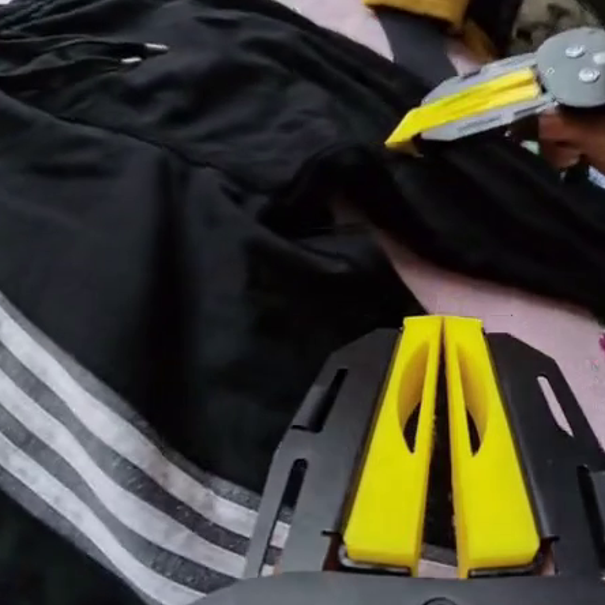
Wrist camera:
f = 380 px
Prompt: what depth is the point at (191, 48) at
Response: About 252 mm.

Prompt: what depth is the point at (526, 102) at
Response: About 162 mm.

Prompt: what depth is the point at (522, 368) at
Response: About 86 mm.

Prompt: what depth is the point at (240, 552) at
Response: About 131 mm.

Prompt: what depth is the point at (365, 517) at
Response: About 65 mm.

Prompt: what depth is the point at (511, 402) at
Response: About 78 mm.

